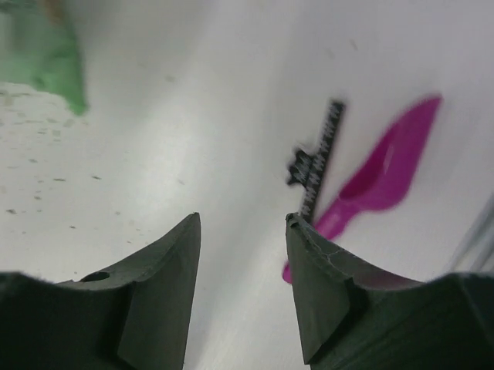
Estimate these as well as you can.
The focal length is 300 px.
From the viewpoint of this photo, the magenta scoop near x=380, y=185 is 25.4 cm away.
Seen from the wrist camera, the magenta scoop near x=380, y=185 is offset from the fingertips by 11.5 cm right.
